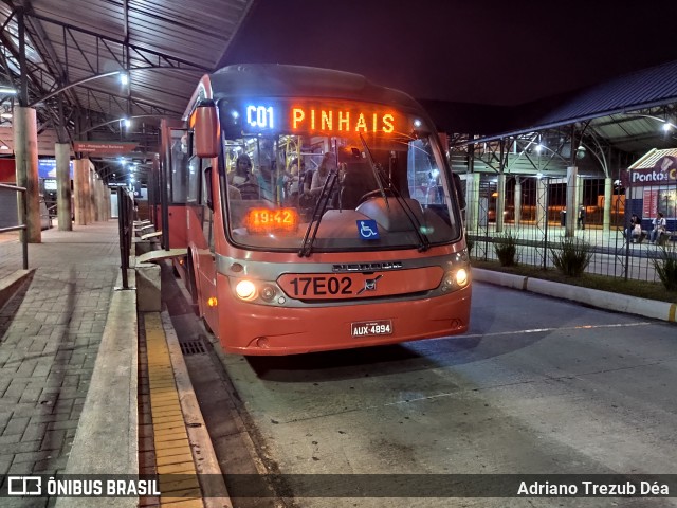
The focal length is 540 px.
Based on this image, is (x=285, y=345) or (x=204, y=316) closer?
(x=285, y=345)

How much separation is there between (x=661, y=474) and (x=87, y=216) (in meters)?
33.2

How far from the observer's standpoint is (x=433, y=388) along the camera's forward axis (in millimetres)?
5223

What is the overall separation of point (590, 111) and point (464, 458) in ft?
60.7

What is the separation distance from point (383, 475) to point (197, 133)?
328cm

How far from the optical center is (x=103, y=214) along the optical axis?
4841 cm

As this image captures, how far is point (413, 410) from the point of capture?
4.71 metres

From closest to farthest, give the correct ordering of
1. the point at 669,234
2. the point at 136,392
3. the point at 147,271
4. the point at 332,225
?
the point at 136,392
the point at 332,225
the point at 147,271
the point at 669,234

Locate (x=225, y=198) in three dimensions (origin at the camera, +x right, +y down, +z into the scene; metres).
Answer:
(-1.06, -0.52, 5.07)

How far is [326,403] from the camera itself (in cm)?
488

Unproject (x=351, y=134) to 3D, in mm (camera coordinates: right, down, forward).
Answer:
(133, -1197, 5410)

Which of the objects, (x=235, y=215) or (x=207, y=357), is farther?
(x=207, y=357)

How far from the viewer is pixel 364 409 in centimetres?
474

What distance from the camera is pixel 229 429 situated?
4.41 metres

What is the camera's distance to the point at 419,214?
543 cm

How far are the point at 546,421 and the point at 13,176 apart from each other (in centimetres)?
2565

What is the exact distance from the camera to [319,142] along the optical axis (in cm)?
541

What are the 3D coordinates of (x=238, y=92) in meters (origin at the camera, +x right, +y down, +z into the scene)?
(-0.96, -1.55, 5.18)

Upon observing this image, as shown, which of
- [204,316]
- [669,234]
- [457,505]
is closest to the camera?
[457,505]

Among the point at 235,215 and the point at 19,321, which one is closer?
the point at 235,215

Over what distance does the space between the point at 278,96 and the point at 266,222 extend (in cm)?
124

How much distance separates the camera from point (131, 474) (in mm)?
3002

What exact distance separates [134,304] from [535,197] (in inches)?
582
